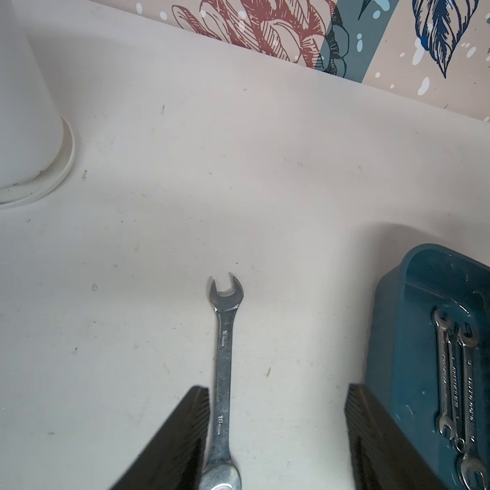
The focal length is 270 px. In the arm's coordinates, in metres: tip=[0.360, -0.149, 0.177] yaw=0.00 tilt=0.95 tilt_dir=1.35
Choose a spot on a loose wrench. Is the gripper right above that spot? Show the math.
Loose wrench: pixel (221, 360)
Spot straight below the gripper: (225, 387)
Error right in the picture ≈ -0.006 m
Error up in the picture ≈ 0.021 m
Picture right, in the arm's axes = (cos(yaw), sin(yaw)) = (cos(0.00), sin(0.00)) = (1.000, 0.000)
Picture up, in the arm's axes = (-sin(yaw), cos(yaw)) = (0.000, 1.000)
Move = error right × picture right + error up × picture up = -0.006 × (1.000, 0.000) + 0.021 × (0.000, 1.000) = (-0.006, 0.021) m
New position = tip + move = (0.360, -0.149) + (-0.006, 0.021) = (0.354, -0.128) m
Length of the move = √((-0.006)² + 0.021²) = 0.022 m
Lined up (within 0.02 m)? 0.022 ≥ 0.02, so no
